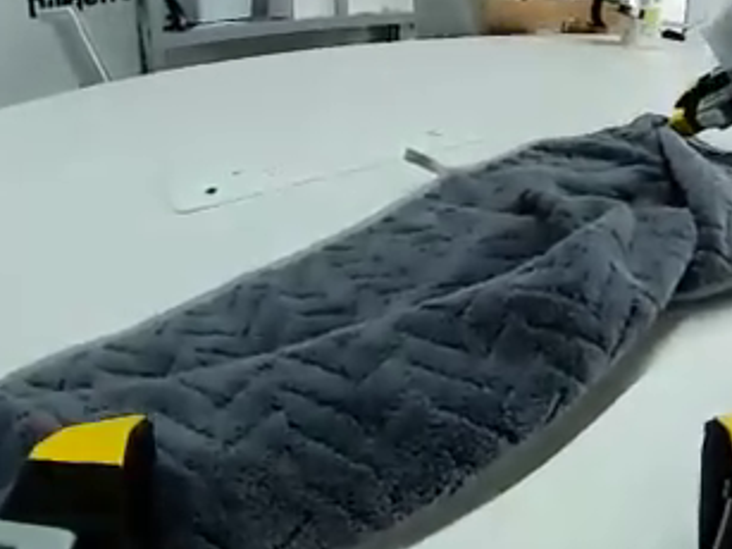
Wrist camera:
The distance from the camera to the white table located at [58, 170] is 43.8 centimeters.
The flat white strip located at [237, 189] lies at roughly 38.3 centimeters from the camera.
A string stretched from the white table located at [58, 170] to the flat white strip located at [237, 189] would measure 22.4 centimeters.
